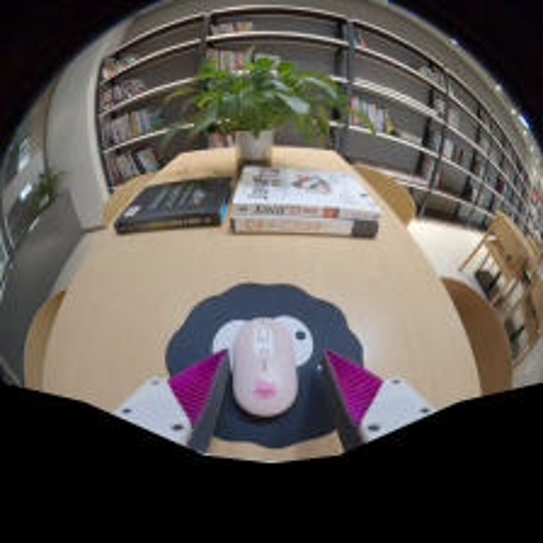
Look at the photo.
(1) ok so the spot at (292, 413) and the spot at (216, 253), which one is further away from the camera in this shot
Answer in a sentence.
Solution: Depth comparison of the spot at (292, 413) and the spot at (216, 253): the farther is the spot at (216, 253).
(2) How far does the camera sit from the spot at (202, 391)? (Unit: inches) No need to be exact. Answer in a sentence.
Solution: From where the picture was taken, the spot at (202, 391) is about 4 inches away.
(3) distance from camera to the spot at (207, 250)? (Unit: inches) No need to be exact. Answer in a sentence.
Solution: Seen from the camera, the spot at (207, 250) lies at a depth of 13 inches.
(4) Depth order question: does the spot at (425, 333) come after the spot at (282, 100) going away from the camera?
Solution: No.
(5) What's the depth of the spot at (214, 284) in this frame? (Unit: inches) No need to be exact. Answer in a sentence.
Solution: The camera is separated from the spot at (214, 284) by 11 inches.
